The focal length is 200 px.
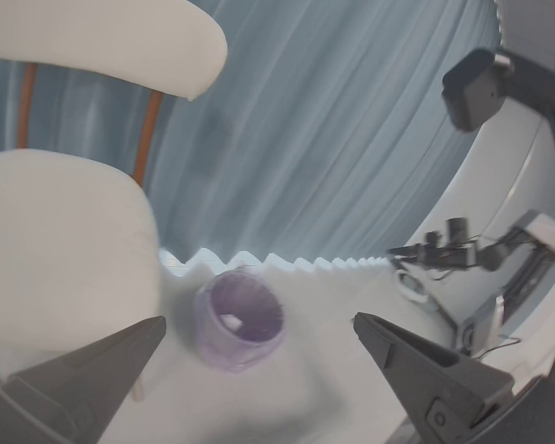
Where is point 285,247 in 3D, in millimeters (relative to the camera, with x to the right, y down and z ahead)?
(41, 129, 1026)

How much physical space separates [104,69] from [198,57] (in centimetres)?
21.0

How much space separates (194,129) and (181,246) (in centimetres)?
42.5

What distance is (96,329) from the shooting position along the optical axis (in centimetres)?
12.4

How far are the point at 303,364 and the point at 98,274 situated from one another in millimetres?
802

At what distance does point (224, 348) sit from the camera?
0.470 meters

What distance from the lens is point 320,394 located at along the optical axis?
2.032 ft

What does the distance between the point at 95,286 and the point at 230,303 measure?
55.3 centimetres

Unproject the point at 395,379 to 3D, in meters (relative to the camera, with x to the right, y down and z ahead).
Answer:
(0.050, 0.064, 0.065)

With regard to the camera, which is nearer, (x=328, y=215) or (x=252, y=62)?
(x=252, y=62)

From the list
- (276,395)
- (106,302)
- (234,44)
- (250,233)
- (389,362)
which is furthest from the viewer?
(250,233)

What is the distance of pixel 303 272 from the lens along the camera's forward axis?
118.8 centimetres

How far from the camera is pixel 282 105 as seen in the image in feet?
1.906

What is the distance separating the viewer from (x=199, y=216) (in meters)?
0.639

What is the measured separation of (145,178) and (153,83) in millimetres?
262

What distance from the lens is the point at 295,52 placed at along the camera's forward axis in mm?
482

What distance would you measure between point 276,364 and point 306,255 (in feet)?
2.040

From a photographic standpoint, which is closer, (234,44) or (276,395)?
(234,44)

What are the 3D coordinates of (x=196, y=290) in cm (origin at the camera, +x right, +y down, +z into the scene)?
(-30.4, 26.2, 71.5)

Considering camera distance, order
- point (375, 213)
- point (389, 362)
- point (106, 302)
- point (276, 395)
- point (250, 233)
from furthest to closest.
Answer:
point (375, 213) → point (250, 233) → point (276, 395) → point (106, 302) → point (389, 362)

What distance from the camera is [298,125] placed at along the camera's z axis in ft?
1.976

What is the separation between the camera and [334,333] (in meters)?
0.904
